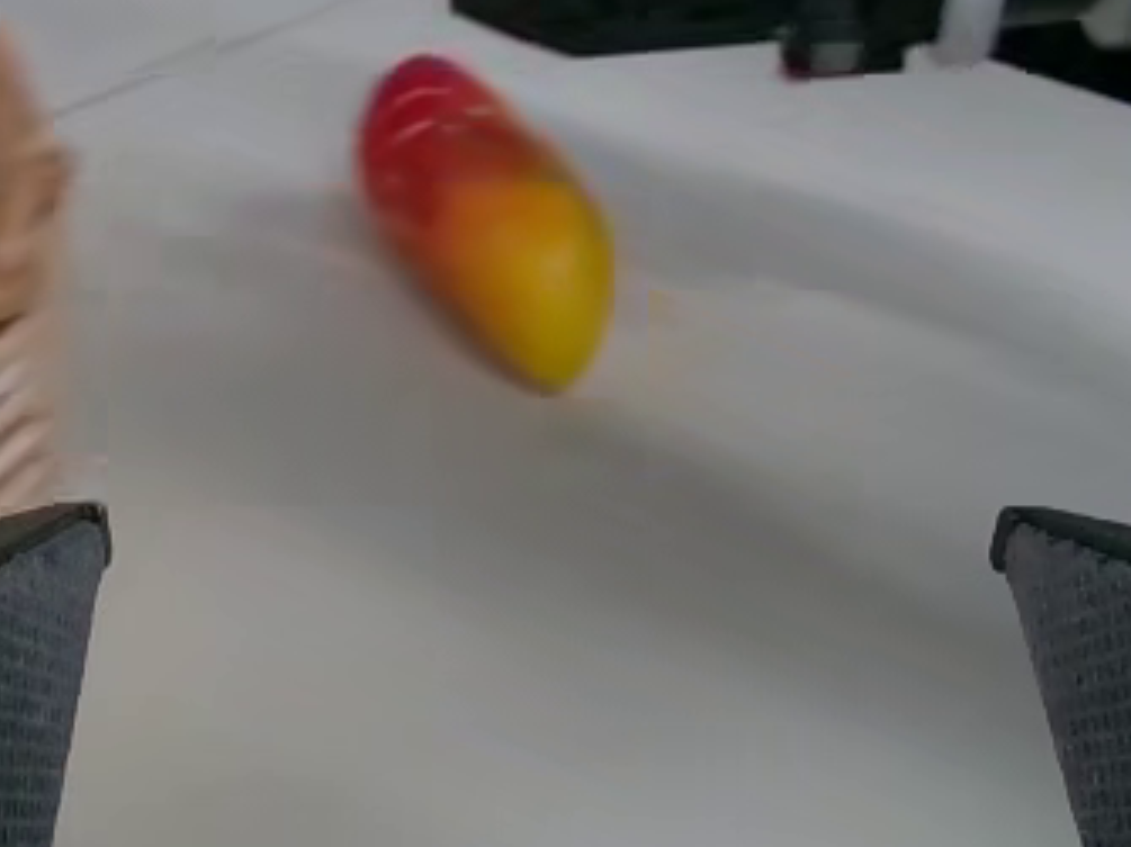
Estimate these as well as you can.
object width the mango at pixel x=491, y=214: 2 inches
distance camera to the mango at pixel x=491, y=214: 13 inches
